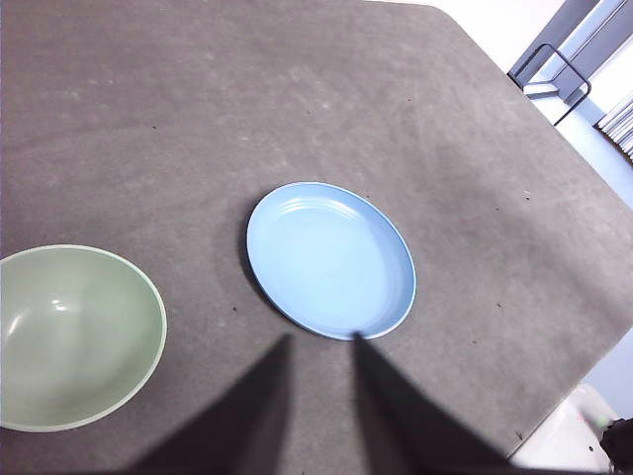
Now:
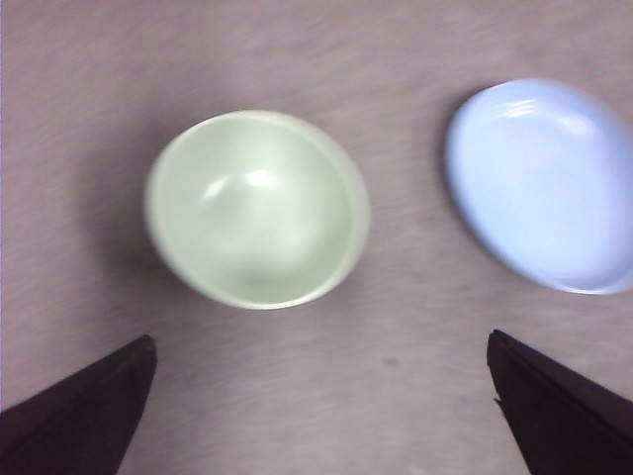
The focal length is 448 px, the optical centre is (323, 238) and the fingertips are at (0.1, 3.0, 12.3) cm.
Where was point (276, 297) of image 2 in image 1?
[92, 412]
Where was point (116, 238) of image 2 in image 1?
out of view
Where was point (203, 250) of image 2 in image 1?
[8, 389]
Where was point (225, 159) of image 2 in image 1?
[20, 297]
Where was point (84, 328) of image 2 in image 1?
out of view
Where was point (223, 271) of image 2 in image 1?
[33, 405]
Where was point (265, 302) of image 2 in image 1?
[80, 419]
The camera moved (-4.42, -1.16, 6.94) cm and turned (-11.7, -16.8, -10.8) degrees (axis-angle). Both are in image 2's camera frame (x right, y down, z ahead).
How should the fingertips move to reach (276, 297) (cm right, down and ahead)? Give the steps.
In image 1: (92, 412)
Lens distortion: small
Without the rotation = (92, 412) rotated by (11.7, 16.8, 10.8) degrees = (230, 274)
Disparity in x = 230 - 276 = -46 px
Pixels from centre = 230 - 323 = -93 px
Depth = (focal length * move right - pixels from centre * move ahead) / disparity = (448 * (-4.42) - (-93) * 6.94) / (-46) = (-1980.16 - (-645.42)) / (-46) = -1334.74 / (-46) = 29.0 cm
Right of the camera = (x - centre x) * depth / focal length = (276 - 323) * 29.0 / 448 = -3.0 cm
Down from the camera = (y - centre y) * depth / focal length = (297 - 238) * 29.0 / 448 = 3.8 cm
Offset = (right, down, depth) - fingertips = (-3.0, 3.8, 29.0) - (0.1, 3.0, 12.3) = (-3.1, 0.8, 16.7) cm
Between the fingers? no
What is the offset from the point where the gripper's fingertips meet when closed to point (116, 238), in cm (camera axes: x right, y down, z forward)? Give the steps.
In image 1: out of view, so can't triangulate
Depth by eye ≈ 32.4 cm
Right of the camera = (x - centre x) * depth / focal length = (116 - 323) * 32.4 / 448 = -15.0 cm
Down from the camera = (y - centre y) * depth / focal length = (238 - 238) * 32.4 / 448 = 0.0 cm
Offset = (right, down, depth) - fingertips = (-15.0, 0.0, 32.4) - (0.1, 3.0, 12.3) = (-15.1, -3.0, 20.1) cm
Between the fingers? no
